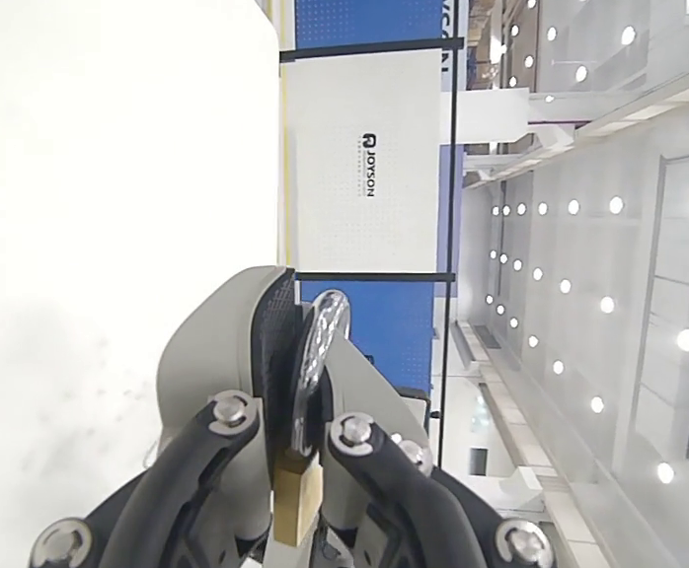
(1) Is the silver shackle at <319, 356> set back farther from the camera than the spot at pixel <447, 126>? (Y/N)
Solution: N
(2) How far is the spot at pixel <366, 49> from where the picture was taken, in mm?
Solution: Looks like 2943mm.
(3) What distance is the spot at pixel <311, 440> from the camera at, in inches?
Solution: I'd say 4.5in.
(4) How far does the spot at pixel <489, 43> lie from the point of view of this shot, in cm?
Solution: That's 638.1cm.
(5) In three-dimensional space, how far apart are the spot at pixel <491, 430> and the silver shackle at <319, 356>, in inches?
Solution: Close to 281.9in.
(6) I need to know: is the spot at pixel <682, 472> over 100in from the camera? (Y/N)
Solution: Y
